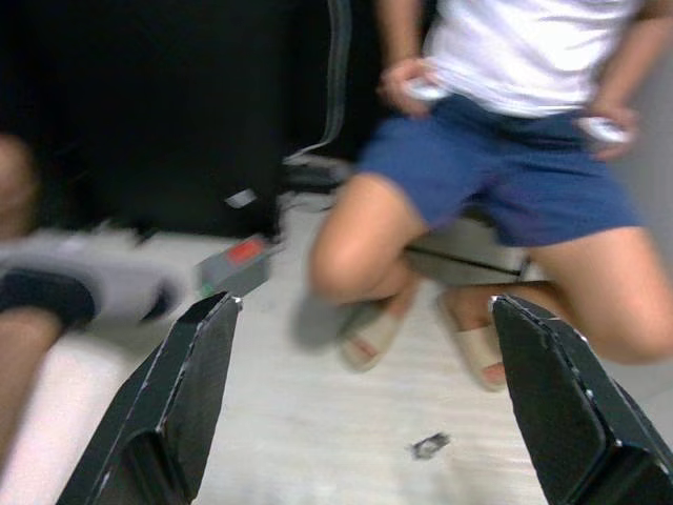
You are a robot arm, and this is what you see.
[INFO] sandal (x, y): 368,338
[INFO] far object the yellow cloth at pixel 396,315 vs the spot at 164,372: not in frame
